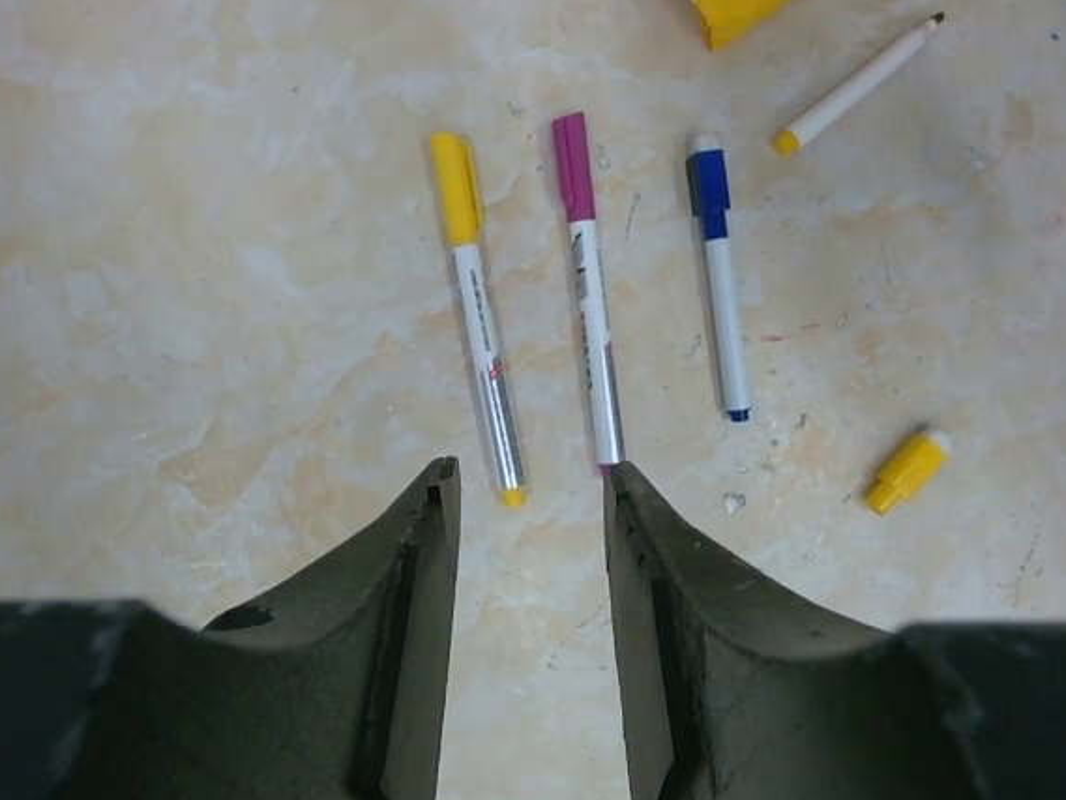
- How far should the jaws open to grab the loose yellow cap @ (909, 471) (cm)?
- 1.7 centimetres
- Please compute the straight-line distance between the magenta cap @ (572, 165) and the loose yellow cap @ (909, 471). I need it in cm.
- 17.8 centimetres
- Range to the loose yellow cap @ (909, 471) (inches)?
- 11.3 inches
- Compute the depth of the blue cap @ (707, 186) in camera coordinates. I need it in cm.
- 27.5 centimetres
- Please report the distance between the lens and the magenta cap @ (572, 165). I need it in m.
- 0.272 metres
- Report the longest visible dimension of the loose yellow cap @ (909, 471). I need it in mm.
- 42 millimetres
